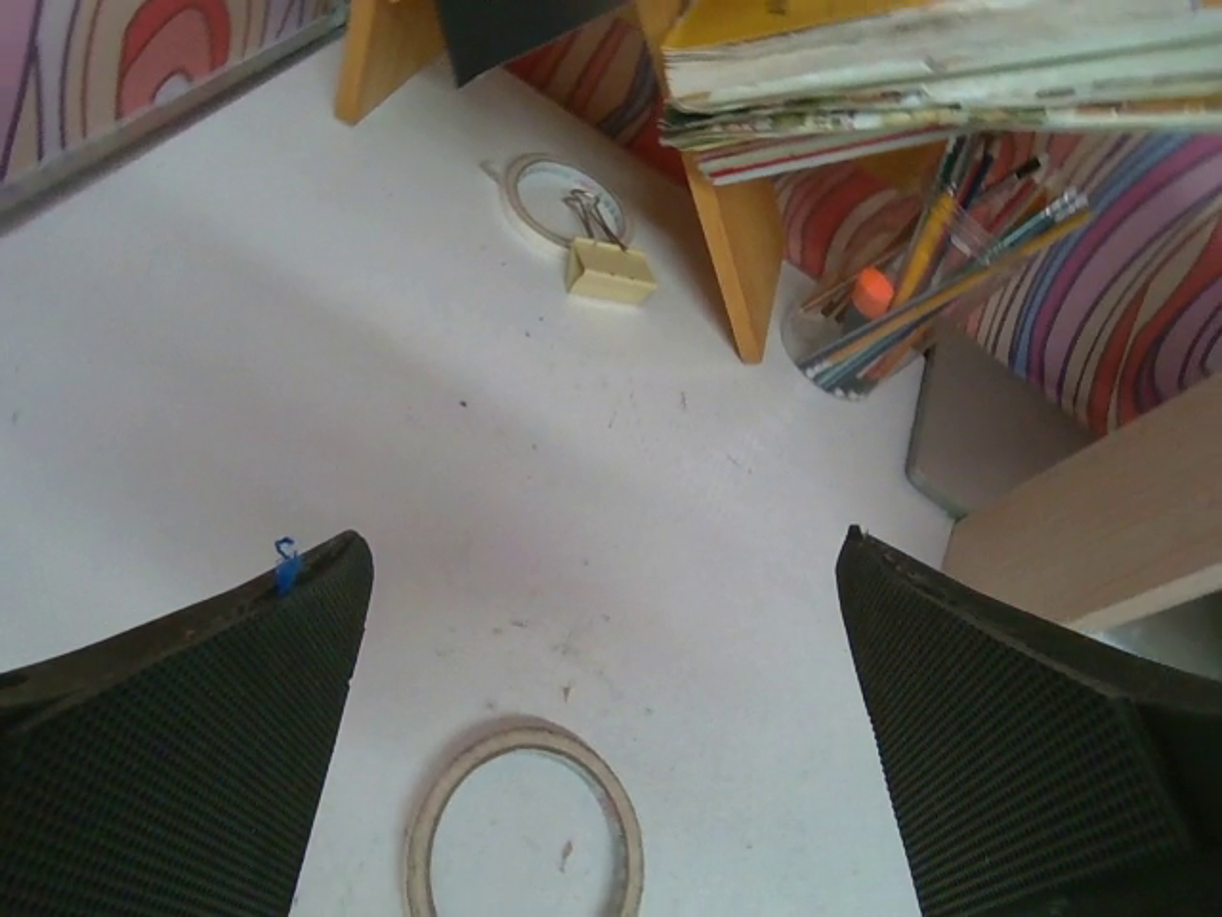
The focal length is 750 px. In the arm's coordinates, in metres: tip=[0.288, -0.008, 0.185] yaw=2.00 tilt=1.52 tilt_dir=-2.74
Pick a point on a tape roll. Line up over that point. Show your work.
Tape roll: pixel (545, 736)
Spot straight below the gripper: (396, 761)
Gap right in the picture ≈ 0.056 m
Gap up in the picture ≈ 0.014 m
Picture right, in the arm's axes = (cos(yaw), sin(yaw)) = (cos(2.00), sin(2.00)) = (-0.416, 0.909)
Picture up, in the arm's axes = (-sin(yaw), cos(yaw)) = (-0.909, -0.416)
Move = gap right × picture right + gap up × picture up = 0.056 × (-0.416, 0.909) + 0.014 × (-0.909, -0.416) = (-0.036, 0.045) m
Target = tip + move = (0.288, -0.008) + (-0.036, 0.045) = (0.252, 0.037) m
Distance to move = √((-0.036)² + 0.045²) = 0.058 m
Lined up already (within 0.02 m)? 0.058 ≥ 0.02, so no
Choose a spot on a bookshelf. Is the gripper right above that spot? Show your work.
Bookshelf: pixel (392, 39)
Spot straight below the gripper: (396, 761)
Gap right in the picture ≈ -0.080 m
Gap up in the picture ≈ 0.380 m
Picture right, in the arm's axes = (cos(yaw), sin(yaw)) = (cos(2.00), sin(2.00)) = (-0.416, 0.909)
Picture up, in the arm's axes = (-sin(yaw), cos(yaw)) = (-0.909, -0.416)
Move = gap right × picture right + gap up × picture up = -0.080 × (-0.416, 0.909) + 0.380 × (-0.909, -0.416) = (-0.312, -0.231) m
Target = tip + move = (0.288, -0.008) + (-0.312, -0.231) = (-0.024, -0.239) m
Distance to move = √((-0.312)² + (-0.231)²) = 0.388 m
Lined up (within 0.02 m)? 0.388 ≥ 0.02, so no
